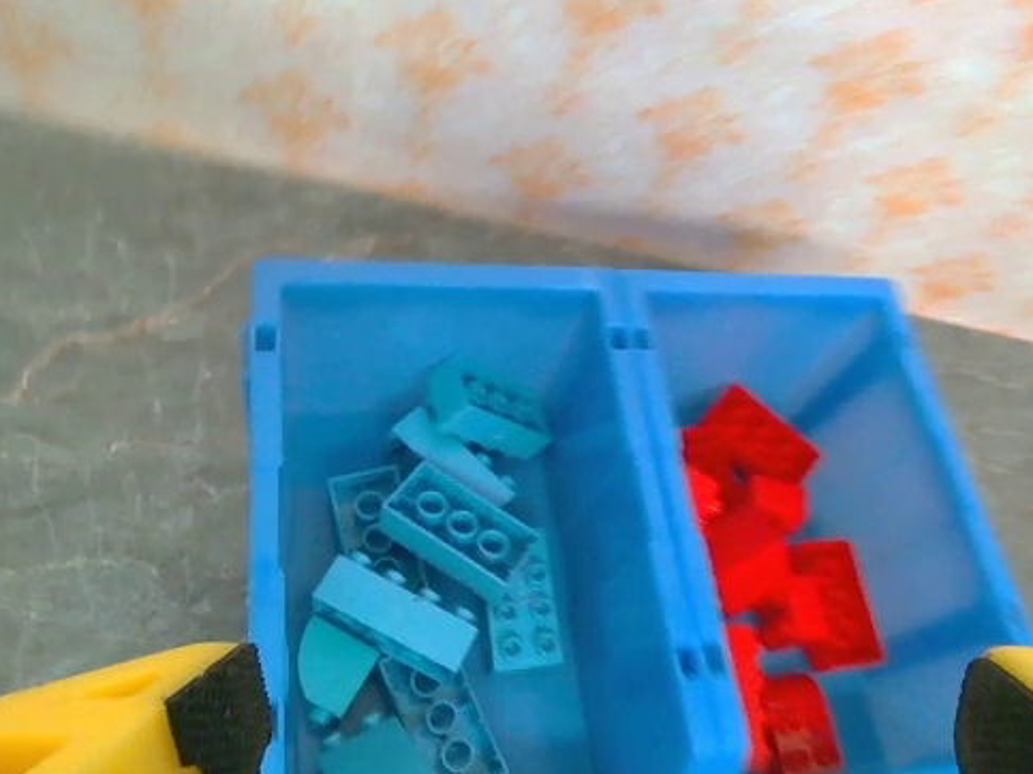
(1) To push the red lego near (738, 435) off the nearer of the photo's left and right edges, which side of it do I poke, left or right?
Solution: left
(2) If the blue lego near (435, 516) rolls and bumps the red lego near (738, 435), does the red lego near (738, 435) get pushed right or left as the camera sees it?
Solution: right
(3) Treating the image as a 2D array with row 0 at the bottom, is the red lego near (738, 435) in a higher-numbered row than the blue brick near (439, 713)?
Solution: yes
